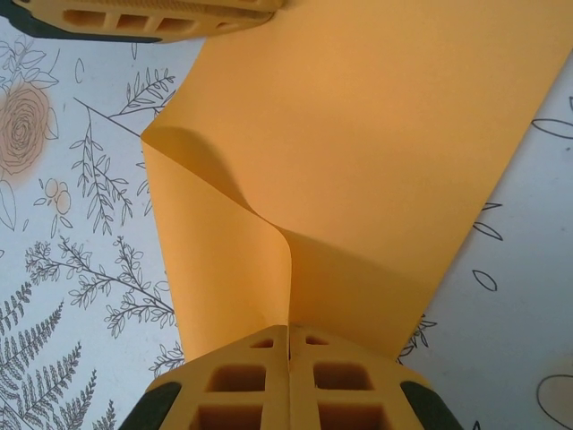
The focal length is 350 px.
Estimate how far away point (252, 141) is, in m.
0.105
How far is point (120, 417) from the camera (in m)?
0.121
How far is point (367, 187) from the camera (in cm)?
9.0
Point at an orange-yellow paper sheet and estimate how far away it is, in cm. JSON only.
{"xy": [361, 125], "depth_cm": 9.2}
